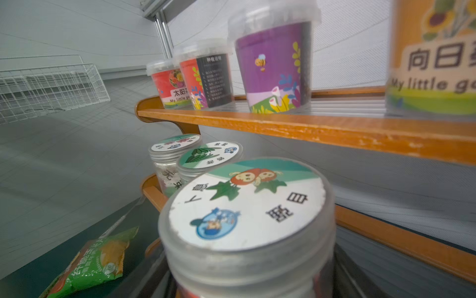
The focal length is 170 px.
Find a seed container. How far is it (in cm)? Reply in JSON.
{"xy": [247, 206], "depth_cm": 7.9}
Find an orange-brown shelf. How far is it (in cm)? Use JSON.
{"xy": [309, 129], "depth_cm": 8.9}
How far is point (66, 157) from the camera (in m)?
0.483
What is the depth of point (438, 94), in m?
0.070
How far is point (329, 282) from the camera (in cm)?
7.0
